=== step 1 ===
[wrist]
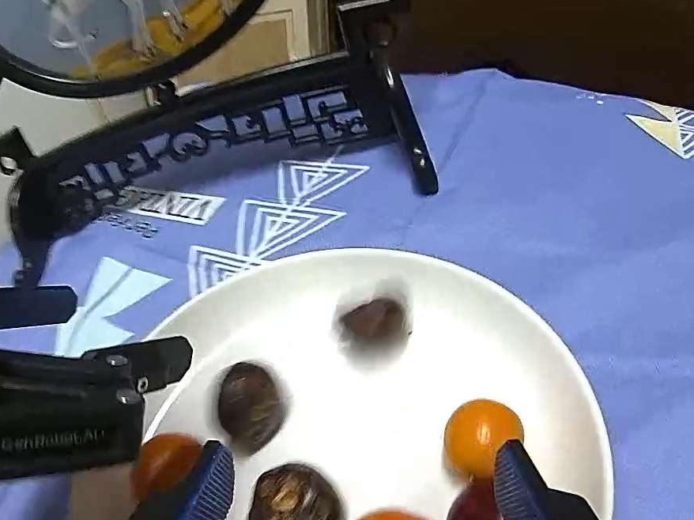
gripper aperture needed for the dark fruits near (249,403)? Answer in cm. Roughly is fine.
Somewhere near 3 centimetres.
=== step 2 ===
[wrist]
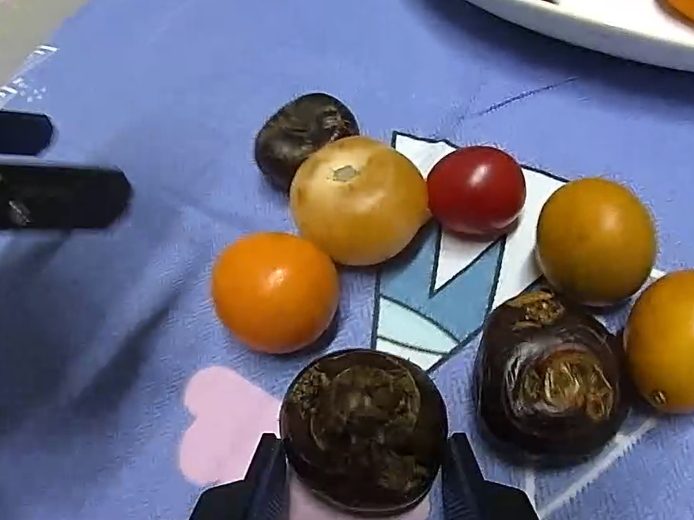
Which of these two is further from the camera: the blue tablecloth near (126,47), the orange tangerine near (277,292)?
That would be the blue tablecloth.
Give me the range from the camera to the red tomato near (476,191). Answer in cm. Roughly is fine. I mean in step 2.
14 centimetres or so.
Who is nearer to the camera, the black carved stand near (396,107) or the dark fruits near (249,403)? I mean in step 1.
The dark fruits sits closer.
